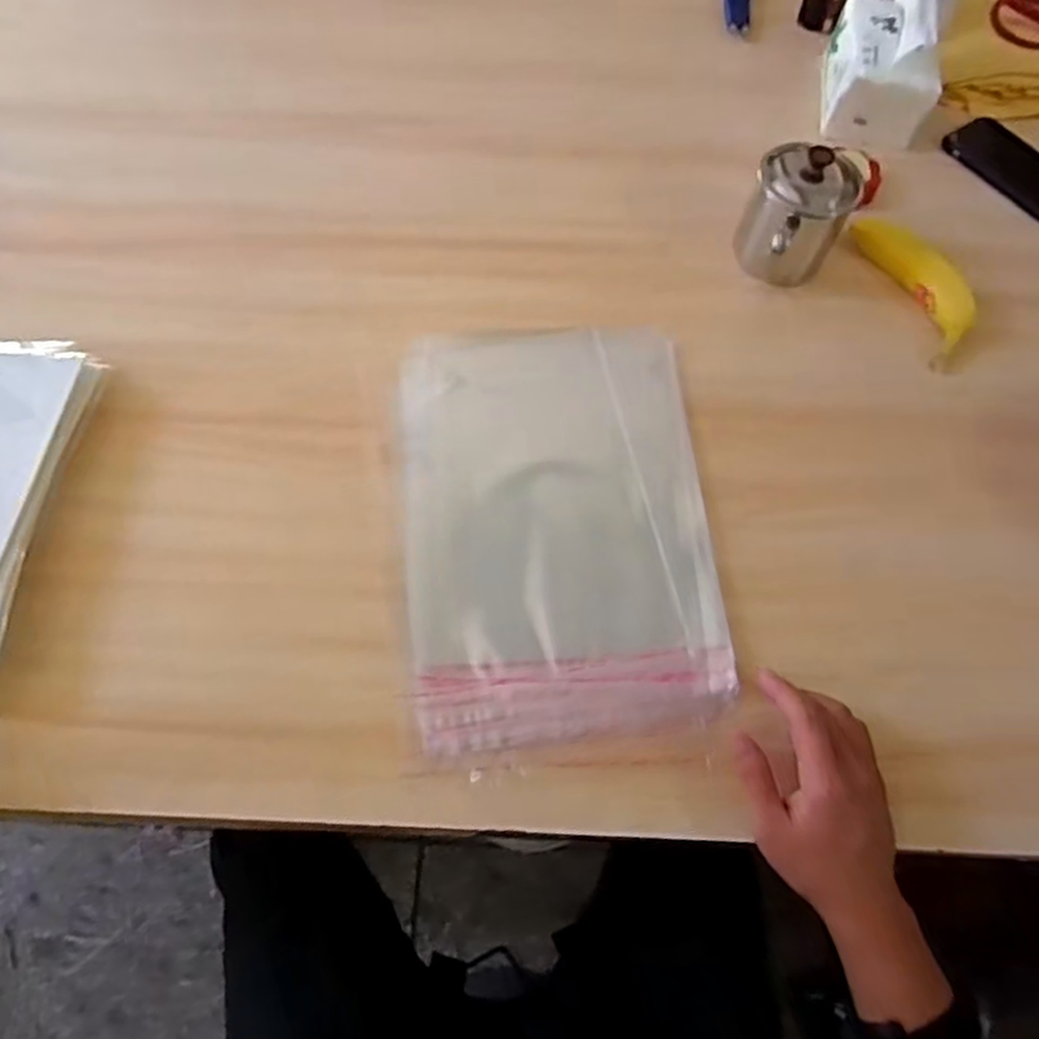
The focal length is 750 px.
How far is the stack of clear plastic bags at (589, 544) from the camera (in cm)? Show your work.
Opposite edges: (571, 330), (571, 740)
Actual size ≈ 32.1 cm
Size in the image = 740 - 330 = 410 px
Depth = focal length * actual size / size in the image = 750 * 32.1 / 410 = 58.7 cm
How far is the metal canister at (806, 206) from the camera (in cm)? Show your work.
Opposite edges: (824, 145), (773, 285)
Actual size ≈ 13.3 cm
Size in the image = sqrt((824 - 773)^2 + (285 - 145)^2) = 149 px
Depth = focal length * actual size / size in the image = 750 * 13.3 / 149 = 66.9 cm
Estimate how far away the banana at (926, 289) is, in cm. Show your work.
Opposite edges: (854, 219), (948, 362)
Actual size ≈ 16.0 cm
Size in the image = sqrt((948 - 854)^2 + (362 - 219)^2) = 171 px
Depth = focal length * actual size / size in the image = 750 * 16.0 / 171 = 70.2 cm
